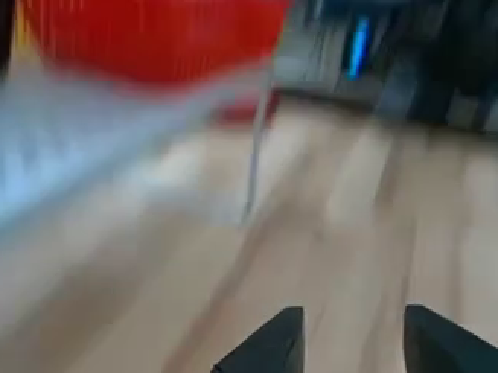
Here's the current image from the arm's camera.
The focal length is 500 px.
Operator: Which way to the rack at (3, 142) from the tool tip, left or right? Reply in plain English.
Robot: For alignment with the rack at (3, 142), the direction of travel is left.
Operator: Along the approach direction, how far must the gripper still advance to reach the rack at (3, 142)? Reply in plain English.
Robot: Projected onto the approach axis, the distance from the fingertips to the rack at (3, 142) comes to 10 centimetres.
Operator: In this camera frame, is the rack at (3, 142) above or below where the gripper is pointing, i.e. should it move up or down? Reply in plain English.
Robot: To aim directly at the rack at (3, 142), the end effector must shift, in its own camera frame, up.
